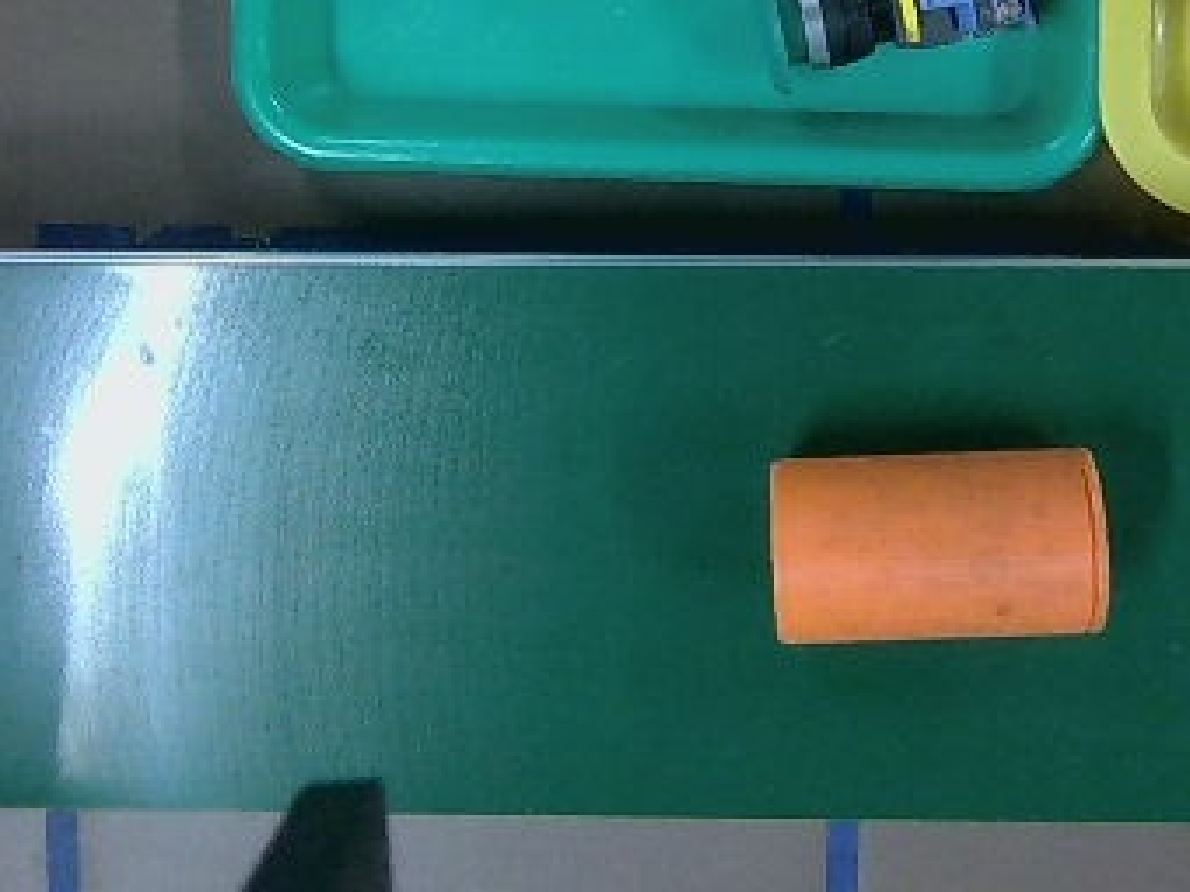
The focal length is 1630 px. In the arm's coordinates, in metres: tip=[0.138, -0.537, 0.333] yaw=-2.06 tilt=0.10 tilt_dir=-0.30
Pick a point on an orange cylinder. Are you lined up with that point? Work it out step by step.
Orange cylinder: at (897, 543)
Where the gripper would land: (822, 423)
Error right in the image ≈ 0.018 m
Error up in the image ≈ -0.027 m
Image right, in the arm's axes = (cos(yaw), sin(yaw)) = (cos(-2.06), sin(-2.06)) = (-0.470, -0.883)
Image up, in the arm's axes = (-sin(yaw), cos(yaw)) = (0.883, -0.470)
Move = error right × image right + error up × image up = 0.018 × (-0.470, -0.883) + (-0.027) × (0.883, -0.470) = (-0.032, -0.003) m
Target = tip + move = (0.138, -0.537) + (-0.032, -0.003) = (0.106, -0.540) m
Length of the move = √((-0.032)² + (-0.003)²) = 0.032 m
Lined up (within 0.02 m)? 0.032 ≥ 0.02, so no
